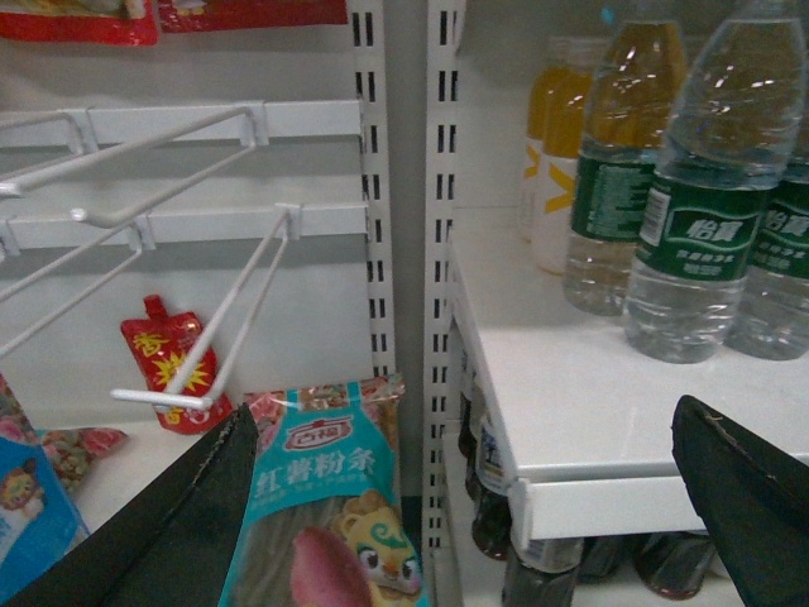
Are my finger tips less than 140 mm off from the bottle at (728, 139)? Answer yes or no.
No

